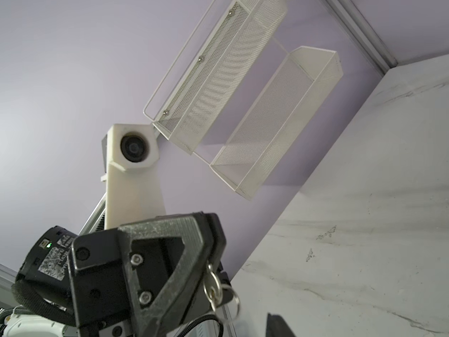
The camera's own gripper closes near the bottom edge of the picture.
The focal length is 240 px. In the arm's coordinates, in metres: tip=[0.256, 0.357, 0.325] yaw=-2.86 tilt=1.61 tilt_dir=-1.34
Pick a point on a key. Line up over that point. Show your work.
Key: at (213, 291)
Spot straight below the gripper: below the picture
Error right in the picture ~ 0.000 m
Error up in the picture ~ 0.019 m
Picture right, in the arm's axes = (cos(yaw), sin(yaw)) = (cos(-2.86), sin(-2.86)) = (-0.961, -0.278)
Picture up, in the arm's axes = (-sin(yaw), cos(yaw)) = (0.278, -0.961)
Move = error right * picture right + error up * picture up = 0.000 * (-0.961, -0.278) + 0.019 * (0.278, -0.961) = (0.005, -0.018) m
Goal = tip + move = (0.256, 0.357) + (0.005, -0.018) = (0.261, 0.339) m
Distance to move = sqrt(0.005**2 + (-0.018)**2) = 0.019 m
Lined up already (within 0.02 m)? 0.019 < 0.02, so yes
